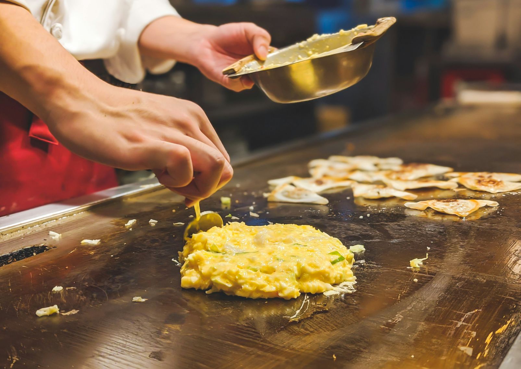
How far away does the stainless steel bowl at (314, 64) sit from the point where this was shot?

0.744 meters

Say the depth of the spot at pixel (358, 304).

0.591 meters

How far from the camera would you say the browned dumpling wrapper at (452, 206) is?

0.769 meters

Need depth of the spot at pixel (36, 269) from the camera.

0.662 meters

